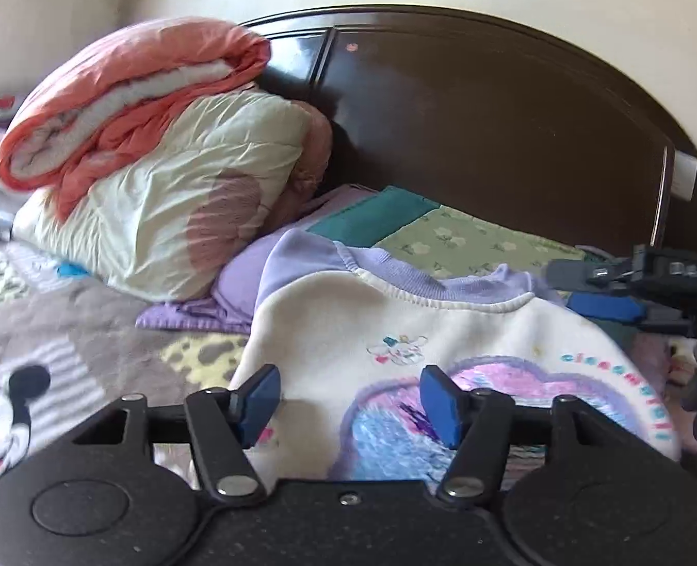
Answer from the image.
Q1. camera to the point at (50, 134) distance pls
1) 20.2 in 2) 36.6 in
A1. 1)

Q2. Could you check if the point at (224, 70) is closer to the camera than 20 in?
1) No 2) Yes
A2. 1)

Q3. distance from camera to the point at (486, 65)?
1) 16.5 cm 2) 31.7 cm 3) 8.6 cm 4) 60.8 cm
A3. 4)

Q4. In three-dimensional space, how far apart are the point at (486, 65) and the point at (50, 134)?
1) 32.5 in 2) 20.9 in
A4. 1)

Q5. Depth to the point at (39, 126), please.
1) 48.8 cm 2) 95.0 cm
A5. 1)

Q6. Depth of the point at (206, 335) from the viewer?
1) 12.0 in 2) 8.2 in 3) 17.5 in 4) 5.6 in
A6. 3)

